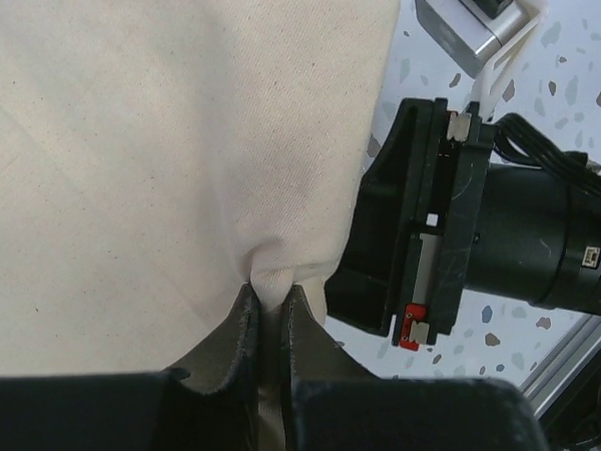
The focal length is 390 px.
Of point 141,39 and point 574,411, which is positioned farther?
point 574,411

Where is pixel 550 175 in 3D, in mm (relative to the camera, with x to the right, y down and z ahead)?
(93, -19, 145)

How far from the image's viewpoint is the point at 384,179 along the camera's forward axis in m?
0.164

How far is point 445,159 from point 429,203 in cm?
1.8

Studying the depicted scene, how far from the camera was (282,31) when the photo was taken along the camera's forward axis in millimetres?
117

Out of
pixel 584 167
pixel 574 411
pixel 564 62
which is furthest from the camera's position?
pixel 574 411

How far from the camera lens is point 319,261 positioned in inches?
4.97

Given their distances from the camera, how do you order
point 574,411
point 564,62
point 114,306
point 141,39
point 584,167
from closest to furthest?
point 584,167 → point 141,39 → point 114,306 → point 564,62 → point 574,411

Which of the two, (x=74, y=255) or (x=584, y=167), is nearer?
(x=584, y=167)

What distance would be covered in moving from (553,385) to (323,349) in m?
0.405

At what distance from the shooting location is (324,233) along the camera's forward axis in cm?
12.3

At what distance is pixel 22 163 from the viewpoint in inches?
6.71

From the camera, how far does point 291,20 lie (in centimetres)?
11.6

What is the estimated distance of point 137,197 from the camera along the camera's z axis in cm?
17.7

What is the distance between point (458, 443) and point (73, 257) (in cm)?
18.9

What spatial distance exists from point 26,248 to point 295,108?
0.142 metres

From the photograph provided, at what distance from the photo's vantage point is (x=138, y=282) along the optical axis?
0.604ft

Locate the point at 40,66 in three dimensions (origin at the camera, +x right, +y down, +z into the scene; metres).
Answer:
(-0.113, -0.069, 0.167)

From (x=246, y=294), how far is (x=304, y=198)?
0.036 metres

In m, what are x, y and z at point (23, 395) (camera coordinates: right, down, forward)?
(-0.023, 0.014, 0.032)

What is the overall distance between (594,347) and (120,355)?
44.1 cm

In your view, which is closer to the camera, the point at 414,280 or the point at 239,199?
the point at 239,199

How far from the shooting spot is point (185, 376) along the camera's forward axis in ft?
0.225
